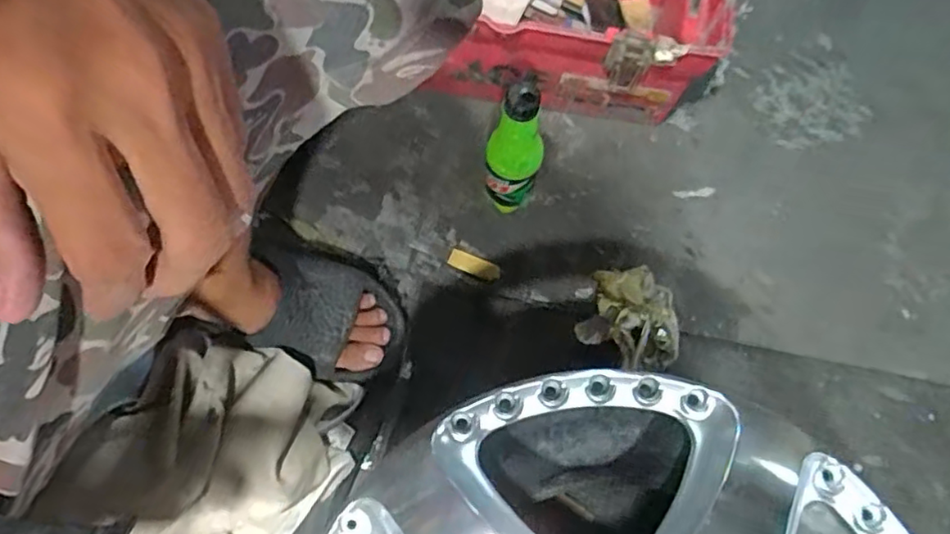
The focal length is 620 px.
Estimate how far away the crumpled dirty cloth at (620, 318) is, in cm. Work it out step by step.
Edge pixels: (573, 328), (679, 328)
True span ≈ 10.9 cm
Span in the image = 679 - 573 = 106 px
Depth = focal length · true span / span in the image = 620 · 10.9 / 106 = 63.8 cm
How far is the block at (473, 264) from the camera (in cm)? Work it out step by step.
Edge pixels: (449, 254), (499, 277)
True span ≈ 6.1 cm
Span in the image = √((499 - 449)² + (277 - 254)²) = 55 px
Depth = focal length · true span / span in the image = 620 · 6.1 / 55 = 68.8 cm
